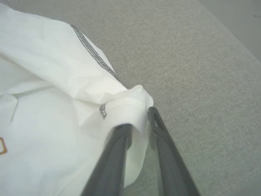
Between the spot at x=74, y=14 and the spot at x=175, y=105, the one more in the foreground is the spot at x=175, y=105.
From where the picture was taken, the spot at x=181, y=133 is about 0.149 meters away.
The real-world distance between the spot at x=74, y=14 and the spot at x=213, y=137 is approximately 0.288 meters.
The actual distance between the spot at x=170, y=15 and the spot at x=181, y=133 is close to 0.191 meters.
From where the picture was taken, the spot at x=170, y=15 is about 0.217 meters away.
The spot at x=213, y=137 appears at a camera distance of 0.147 meters.
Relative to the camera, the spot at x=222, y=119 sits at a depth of 0.154 meters.
